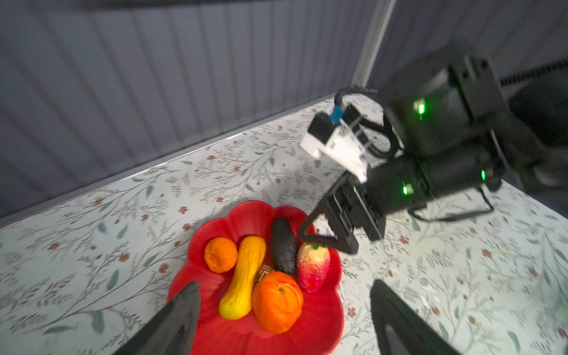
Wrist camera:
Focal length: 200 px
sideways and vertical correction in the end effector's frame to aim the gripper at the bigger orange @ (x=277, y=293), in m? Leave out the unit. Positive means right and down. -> [-0.008, 0.166]
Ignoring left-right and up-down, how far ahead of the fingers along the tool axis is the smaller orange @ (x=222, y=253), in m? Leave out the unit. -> 0.169
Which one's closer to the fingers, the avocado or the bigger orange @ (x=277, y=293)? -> bigger orange
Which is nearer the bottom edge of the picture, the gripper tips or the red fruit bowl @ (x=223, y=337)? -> the red fruit bowl @ (x=223, y=337)
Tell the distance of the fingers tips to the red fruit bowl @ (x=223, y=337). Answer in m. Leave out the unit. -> 0.258
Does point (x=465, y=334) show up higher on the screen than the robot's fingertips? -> no
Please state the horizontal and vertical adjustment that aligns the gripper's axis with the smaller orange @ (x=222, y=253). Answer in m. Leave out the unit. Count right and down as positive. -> [-0.095, 0.151]
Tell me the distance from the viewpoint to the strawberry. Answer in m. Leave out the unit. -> 0.299
